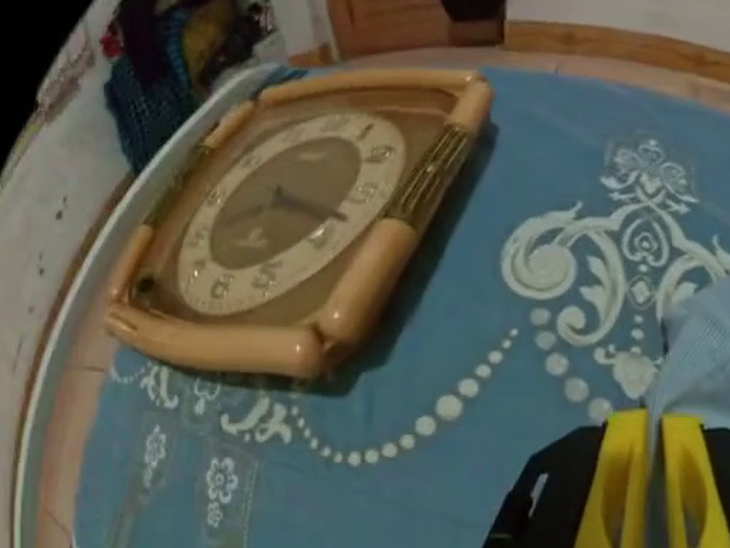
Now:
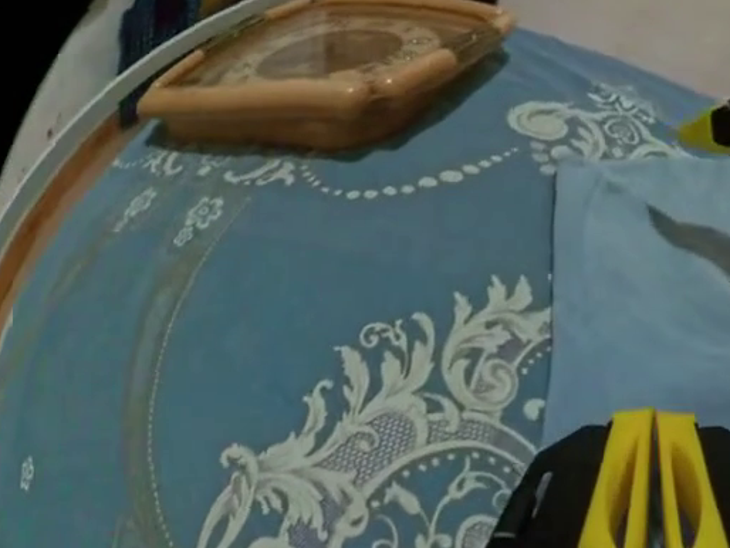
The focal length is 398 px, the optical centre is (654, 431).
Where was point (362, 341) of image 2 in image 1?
out of view
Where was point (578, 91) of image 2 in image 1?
[589, 174]
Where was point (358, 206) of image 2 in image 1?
[364, 475]
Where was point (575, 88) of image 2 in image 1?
[586, 169]
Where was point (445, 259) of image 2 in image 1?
[467, 544]
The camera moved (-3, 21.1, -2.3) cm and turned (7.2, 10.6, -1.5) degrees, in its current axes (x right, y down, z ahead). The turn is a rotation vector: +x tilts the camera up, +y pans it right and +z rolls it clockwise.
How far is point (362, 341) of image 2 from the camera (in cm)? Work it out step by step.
In image 1: out of view, so can't triangulate
Estimated depth ~ 18.5 cm
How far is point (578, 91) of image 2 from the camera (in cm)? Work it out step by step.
In image 1: (589, 174)
Lens distortion: too large to triangulate
Estimated depth ~ 38.6 cm
